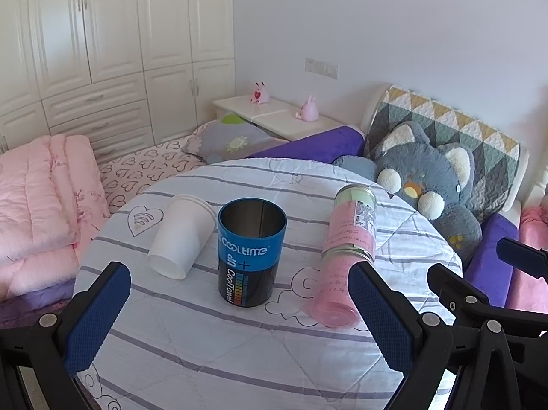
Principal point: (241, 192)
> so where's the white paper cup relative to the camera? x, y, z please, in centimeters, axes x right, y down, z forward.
(-5.7, 3.9, 31.5)
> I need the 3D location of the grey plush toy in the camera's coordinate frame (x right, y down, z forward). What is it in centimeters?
(63.8, -2.7, 69.1)
